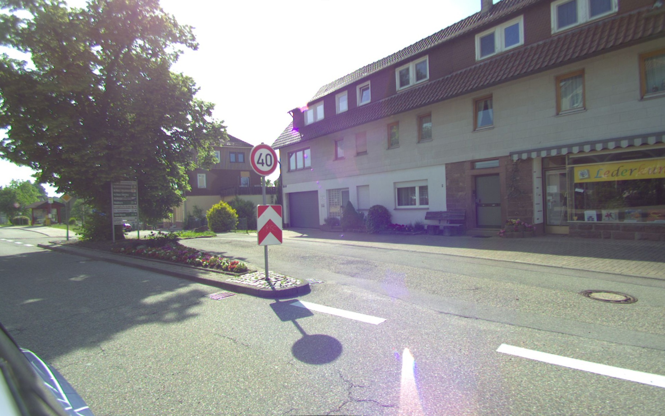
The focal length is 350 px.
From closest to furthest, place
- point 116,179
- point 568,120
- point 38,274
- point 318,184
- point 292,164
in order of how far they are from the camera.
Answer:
1. point 38,274
2. point 568,120
3. point 116,179
4. point 318,184
5. point 292,164

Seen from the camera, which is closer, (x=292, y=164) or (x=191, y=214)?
(x=292, y=164)

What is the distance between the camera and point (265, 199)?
146 feet

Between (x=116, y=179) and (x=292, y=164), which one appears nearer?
(x=116, y=179)

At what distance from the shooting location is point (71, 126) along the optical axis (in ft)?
43.5

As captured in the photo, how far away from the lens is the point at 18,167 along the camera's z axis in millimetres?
16678

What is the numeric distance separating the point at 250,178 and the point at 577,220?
40862 mm

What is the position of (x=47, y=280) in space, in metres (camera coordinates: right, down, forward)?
(-6.77, 1.73, 8.37)

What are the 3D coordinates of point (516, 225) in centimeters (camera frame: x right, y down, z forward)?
(659, 64, 1204)

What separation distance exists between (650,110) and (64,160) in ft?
69.3

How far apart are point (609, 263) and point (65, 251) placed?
1839 cm

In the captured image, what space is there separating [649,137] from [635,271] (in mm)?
5082

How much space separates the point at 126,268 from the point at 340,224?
1106cm

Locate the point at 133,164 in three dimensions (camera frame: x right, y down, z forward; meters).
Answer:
(-8.25, -1.73, 14.69)

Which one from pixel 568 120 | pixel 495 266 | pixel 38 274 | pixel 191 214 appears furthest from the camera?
pixel 191 214

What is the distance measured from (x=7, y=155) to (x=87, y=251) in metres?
6.36

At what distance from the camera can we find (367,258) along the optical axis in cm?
1004

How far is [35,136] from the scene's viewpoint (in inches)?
558

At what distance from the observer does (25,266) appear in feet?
36.6

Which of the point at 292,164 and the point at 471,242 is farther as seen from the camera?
the point at 292,164

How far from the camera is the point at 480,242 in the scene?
11.5 m

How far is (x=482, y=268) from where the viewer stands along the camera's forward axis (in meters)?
7.71

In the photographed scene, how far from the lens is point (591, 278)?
6.24m
